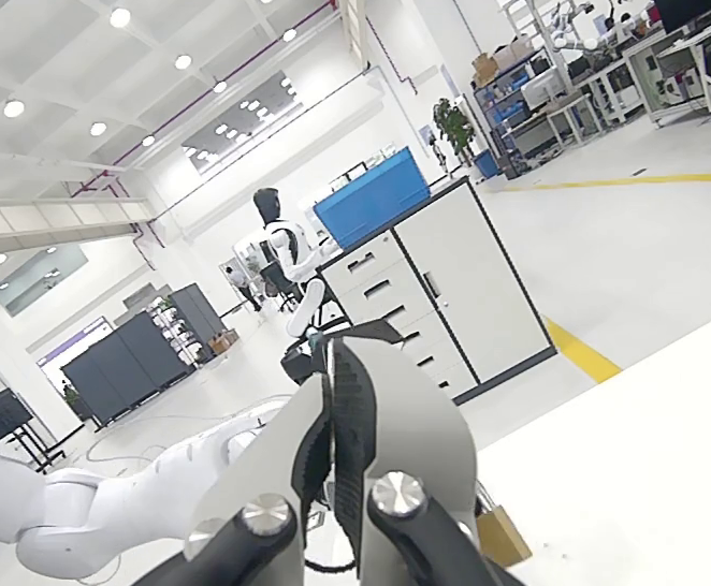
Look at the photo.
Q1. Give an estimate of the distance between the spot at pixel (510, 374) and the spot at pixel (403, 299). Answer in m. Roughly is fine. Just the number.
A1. 0.6

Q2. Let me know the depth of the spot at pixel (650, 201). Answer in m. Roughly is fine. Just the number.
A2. 3.7

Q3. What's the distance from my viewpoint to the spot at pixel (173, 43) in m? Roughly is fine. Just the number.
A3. 5.9

